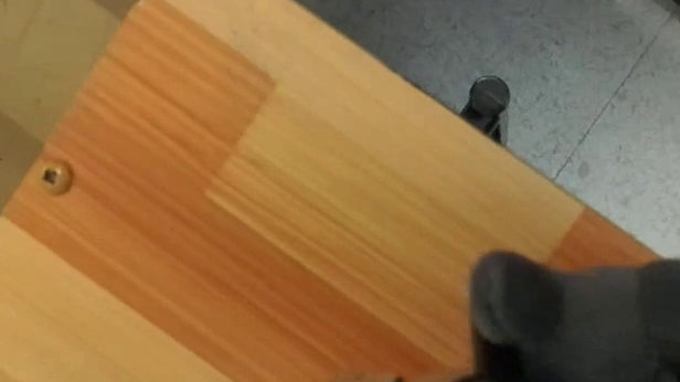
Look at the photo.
> What depth would a depth sensor at the camera report for the spot at (162,210)?
[1] 0.132m
[2] 0.189m
[2]
> quick check: the spot at (191,360) or the spot at (669,109) closer to cam?
[1] the spot at (191,360)
[2] the spot at (669,109)
[1]
> Any idea how far the spot at (115,273) is from the spot at (293,215)?
[1] 0.043m
[2] 0.068m
[1]
> What is the depth value of the spot at (434,10)?
[1] 0.777m
[2] 0.453m
[1]
> Could you tell me how far apart the spot at (434,10) and the spot at (191,360) really are?
[1] 0.277m
[2] 0.420m
[3] 0.639m
[4] 0.182m
[3]
> At what distance from the camera does the spot at (115,273) appear?
[1] 0.122m
[2] 0.464m
[3] 0.297m
[4] 0.191m
[4]
> nearer the camera? the spot at (293,215) or the spot at (540,65)
[1] the spot at (293,215)
[2] the spot at (540,65)
[1]
> how far away is the spot at (162,210) from the spot at (540,65)
[1] 0.620m
[2] 0.307m
[1]
